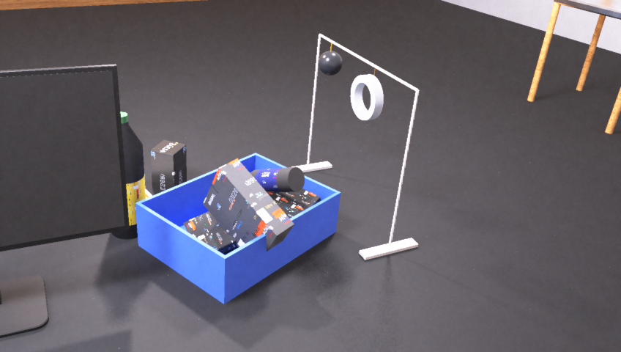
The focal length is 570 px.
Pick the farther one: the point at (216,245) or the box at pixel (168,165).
The box at pixel (168,165).
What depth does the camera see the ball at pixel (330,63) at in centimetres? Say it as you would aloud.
One hundred fifty-five centimetres.
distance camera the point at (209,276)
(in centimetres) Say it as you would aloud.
One hundred twenty-three centimetres.
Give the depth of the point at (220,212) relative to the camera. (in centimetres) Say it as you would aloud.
One hundred thirty-five centimetres.
